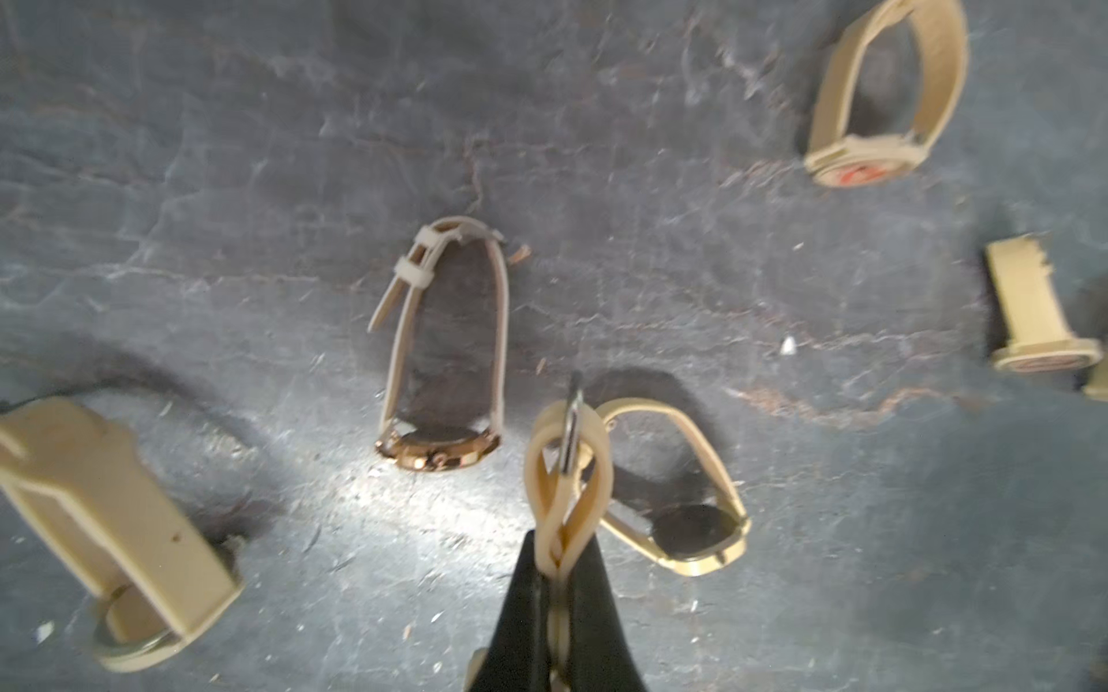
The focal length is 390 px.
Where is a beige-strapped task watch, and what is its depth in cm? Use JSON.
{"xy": [440, 448], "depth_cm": 11.6}
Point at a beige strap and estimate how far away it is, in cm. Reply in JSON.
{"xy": [456, 229], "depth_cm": 11.8}
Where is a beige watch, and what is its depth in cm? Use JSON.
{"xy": [844, 162], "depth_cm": 14.1}
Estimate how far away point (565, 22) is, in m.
0.129
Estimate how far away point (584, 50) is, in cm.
13.2
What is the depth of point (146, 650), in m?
0.102
